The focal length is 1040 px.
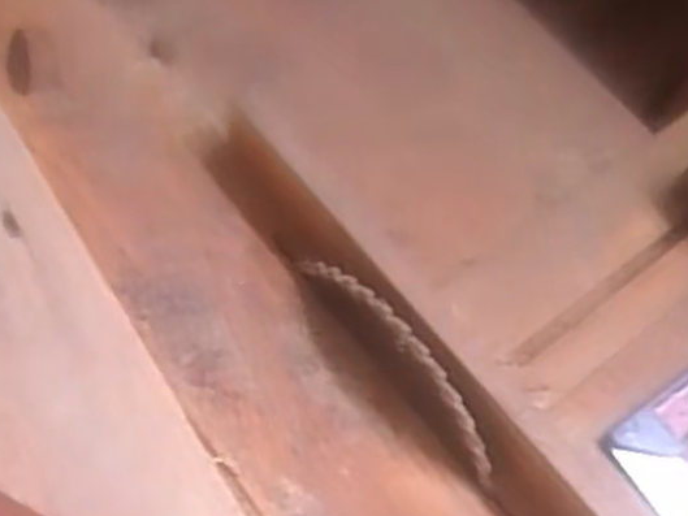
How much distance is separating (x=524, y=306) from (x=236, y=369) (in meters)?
0.225

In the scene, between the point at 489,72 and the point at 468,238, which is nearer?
the point at 468,238

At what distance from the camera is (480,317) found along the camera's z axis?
2.571 ft

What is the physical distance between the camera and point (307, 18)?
0.993 metres

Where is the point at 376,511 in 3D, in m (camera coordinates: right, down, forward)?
(0.022, 0.173, 0.733)

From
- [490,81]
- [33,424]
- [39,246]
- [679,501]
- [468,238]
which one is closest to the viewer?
[33,424]

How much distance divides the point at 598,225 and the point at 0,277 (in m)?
0.478

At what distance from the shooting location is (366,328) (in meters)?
0.758

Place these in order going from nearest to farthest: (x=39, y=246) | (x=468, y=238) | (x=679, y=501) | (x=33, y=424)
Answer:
(x=33, y=424), (x=39, y=246), (x=679, y=501), (x=468, y=238)

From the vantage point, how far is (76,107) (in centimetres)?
85.6

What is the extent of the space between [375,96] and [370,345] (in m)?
0.281

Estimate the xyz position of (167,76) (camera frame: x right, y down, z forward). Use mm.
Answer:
(-153, -157, 886)

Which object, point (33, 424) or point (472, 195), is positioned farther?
point (472, 195)

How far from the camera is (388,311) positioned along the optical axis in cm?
73.7

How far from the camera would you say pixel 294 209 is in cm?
79.6

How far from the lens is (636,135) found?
0.926 m

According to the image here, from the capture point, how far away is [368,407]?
0.766 meters

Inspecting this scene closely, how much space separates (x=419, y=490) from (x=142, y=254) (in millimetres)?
268

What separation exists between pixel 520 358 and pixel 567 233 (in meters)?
0.136

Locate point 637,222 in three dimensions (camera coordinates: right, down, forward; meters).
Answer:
(0.244, -0.030, 0.871)

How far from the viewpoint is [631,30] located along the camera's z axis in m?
1.747

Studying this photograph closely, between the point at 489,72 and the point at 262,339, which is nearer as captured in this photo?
the point at 262,339
